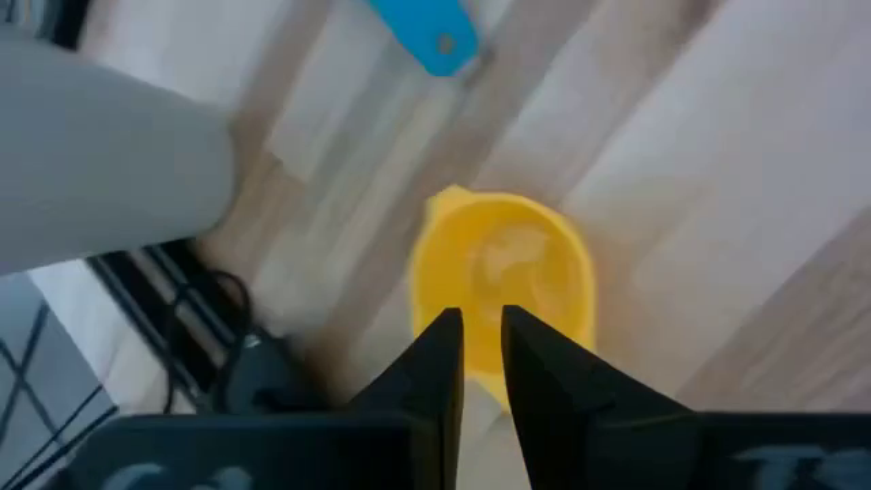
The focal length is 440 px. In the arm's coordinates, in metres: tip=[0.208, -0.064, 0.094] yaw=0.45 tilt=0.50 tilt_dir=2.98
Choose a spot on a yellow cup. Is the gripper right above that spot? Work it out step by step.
Yellow cup: pixel (506, 278)
Spot straight below the gripper: (557, 275)
Offset right in the picture ≈ -0.025 m
Offset up in the picture ≈ -0.002 m
Picture right, in the arm's axes = (cos(yaw), sin(yaw)) = (cos(0.45), sin(0.45)) = (0.900, 0.435)
Picture up, in the arm's axes = (-sin(yaw), cos(yaw)) = (-0.435, 0.900)
Move = offset right · picture right + offset up · picture up = -0.025 · (0.900, 0.435) + (-0.002) · (-0.435, 0.900) = (-0.022, -0.013) m
Goal = tip + move = (0.208, -0.064) + (-0.022, -0.013) = (0.186, -0.077) m
Distance to move = √((-0.022)² + (-0.013)²) = 0.026 m
Lined up (within 0.02 m)? 0.026 ≥ 0.02, so no
